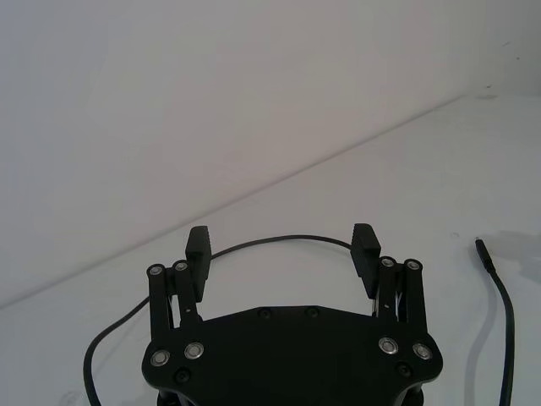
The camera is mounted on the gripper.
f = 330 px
Operator: From the camera, how far is the point at 456,359?
(a) 37.4 centimeters
(b) 23.5 centimeters
(c) 59.4 centimeters
Robot: (b) 23.5 centimeters
Operator: What's the camera depth reading for the point at 104,249?
(a) 41.5 centimeters
(b) 74.0 centimeters
Robot: (a) 41.5 centimeters
Operator: Camera-to-point at 243,304 range?
(a) 143.7 centimeters
(b) 31.8 centimeters
(c) 86.9 centimeters
(d) 52.5 centimeters
Robot: (b) 31.8 centimeters
Operator: What's the z-distance of the point at 66,131 from the camera?
(a) 34.7 centimeters
(b) 75.9 centimeters
Robot: (a) 34.7 centimeters
Operator: Is the point at 450,265 nearer than 64 centimeters to the camera or not?
(a) No
(b) Yes
Robot: (b) Yes
